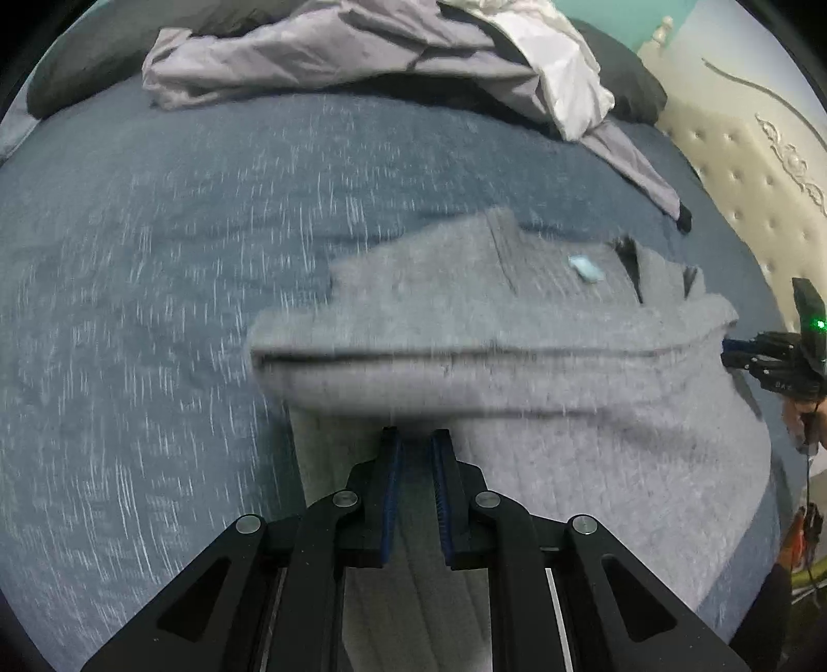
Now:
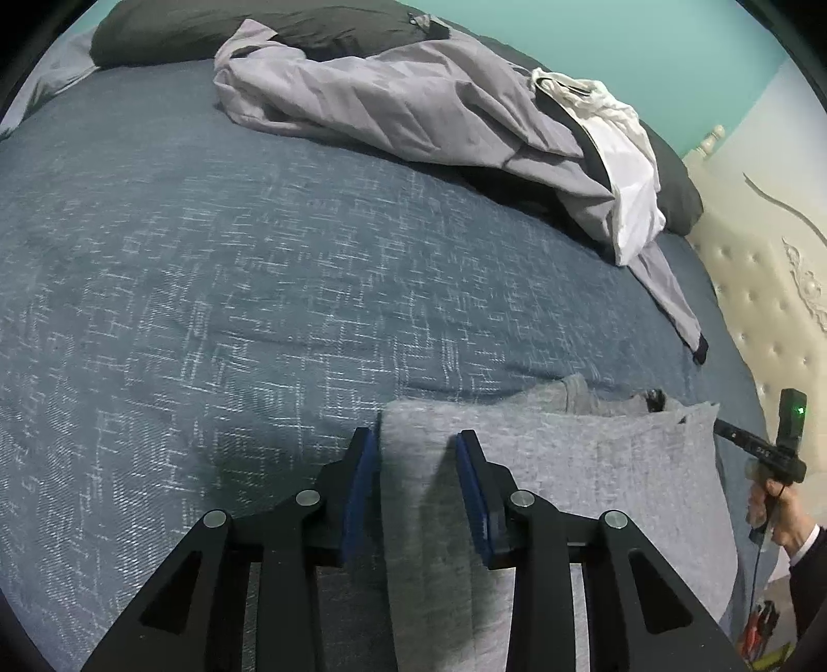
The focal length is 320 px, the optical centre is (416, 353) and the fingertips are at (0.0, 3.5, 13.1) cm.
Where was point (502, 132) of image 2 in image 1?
[399, 41]
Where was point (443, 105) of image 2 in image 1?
[332, 33]
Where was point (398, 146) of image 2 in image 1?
[303, 79]
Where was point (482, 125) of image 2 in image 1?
[377, 40]
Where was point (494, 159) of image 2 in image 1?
[396, 64]
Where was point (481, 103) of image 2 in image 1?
[371, 22]
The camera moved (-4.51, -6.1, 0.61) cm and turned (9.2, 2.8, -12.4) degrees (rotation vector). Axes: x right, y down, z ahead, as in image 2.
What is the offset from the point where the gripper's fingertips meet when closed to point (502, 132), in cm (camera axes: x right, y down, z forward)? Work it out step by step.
Match in image 1: (399, 41)
Lens distortion: large, but it has little effect on this depth
Corrected for the turn = (399, 41) rotated by (-9.2, -2.8, 12.4) degrees = (440, 130)
Shift in x = 440 - 502 = -62 px
Pixels from centre = 440 - 416 = 24 px
Depth = (focal length * move right - pixels from centre * move ahead) / shift = (320 * (-4.51) - 24 * 0.61) / (-62) = (-1443.2 - 14.64) / (-62) = -1457.84 / (-62) = 23.5 cm
Right of the camera ~ 7.9 cm
Down from the camera ~ -20.3 cm
Offset = (right, down, depth) - fingertips = (7.9, -20.3, 23.5) - (0.0, 3.5, 13.1) = (7.9, -23.8, 10.4) cm
Between the fingers? no
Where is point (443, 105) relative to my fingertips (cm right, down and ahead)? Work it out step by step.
Match in image 1: (332, 33)
Lens distortion: too large to triangulate
Depth by eye ~ 19.3 cm
Right of the camera ~ 2.1 cm
Down from the camera ~ -19.2 cm
Offset = (right, down, depth) - fingertips = (2.1, -19.2, 19.3) - (0.0, 3.5, 13.1) = (2.1, -22.7, 6.2) cm
Between the fingers? no
